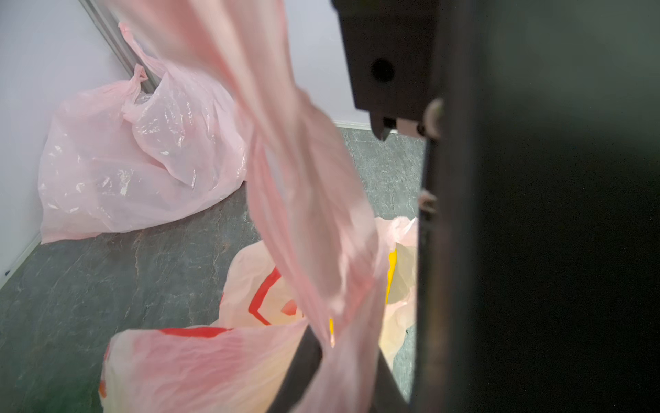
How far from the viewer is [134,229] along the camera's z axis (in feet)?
1.22

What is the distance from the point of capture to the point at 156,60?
473 mm

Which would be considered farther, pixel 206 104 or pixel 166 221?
pixel 206 104

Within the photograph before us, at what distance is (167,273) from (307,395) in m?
0.39

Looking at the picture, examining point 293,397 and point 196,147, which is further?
point 196,147

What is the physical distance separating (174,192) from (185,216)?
42 millimetres

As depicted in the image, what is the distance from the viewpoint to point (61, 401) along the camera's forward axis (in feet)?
0.91

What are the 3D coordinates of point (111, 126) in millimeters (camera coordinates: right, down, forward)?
(-377, -123, 393)

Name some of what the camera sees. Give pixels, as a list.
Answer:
- blurred pink bag handle (307, 215)
- yellow banana (392, 272)

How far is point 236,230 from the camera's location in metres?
0.40

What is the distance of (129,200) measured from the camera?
35.9 centimetres

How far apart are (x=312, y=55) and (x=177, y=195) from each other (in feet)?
1.22

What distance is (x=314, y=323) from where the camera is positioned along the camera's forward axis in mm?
87

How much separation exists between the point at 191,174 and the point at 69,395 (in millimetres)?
301

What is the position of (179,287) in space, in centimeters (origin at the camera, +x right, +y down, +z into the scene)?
(-23.2, 11.9, 35.0)

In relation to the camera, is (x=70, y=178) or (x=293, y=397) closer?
(x=293, y=397)

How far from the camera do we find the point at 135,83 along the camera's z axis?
0.49 meters

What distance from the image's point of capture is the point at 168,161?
386 mm
